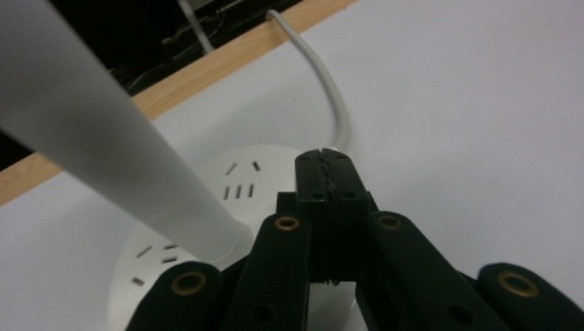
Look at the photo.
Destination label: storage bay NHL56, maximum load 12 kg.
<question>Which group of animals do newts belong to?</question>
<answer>Amphibians.</answer>
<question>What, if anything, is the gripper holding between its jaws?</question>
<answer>Nothing; the jaws appear closed.</answer>
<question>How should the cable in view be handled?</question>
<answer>Gently, without tugging or kinking it.</answer>
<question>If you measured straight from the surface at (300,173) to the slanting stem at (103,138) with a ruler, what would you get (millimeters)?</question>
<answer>Approx. 53 millimeters</answer>
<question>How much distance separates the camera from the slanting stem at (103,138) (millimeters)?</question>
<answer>Approx. 71 millimeters</answer>
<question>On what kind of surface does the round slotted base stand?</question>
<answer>It stands on a plain, pale surface with a wood-coloured edge.</answer>
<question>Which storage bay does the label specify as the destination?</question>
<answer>The label specifies storage bay NHL56.</answer>
